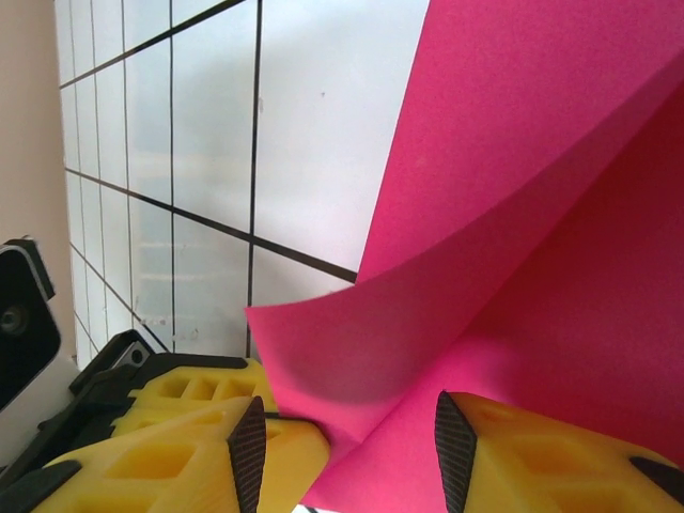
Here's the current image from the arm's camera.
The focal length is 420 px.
Prompt: Does the end effector have to travel left to line up with the paper at <521, 277>?
Response: no

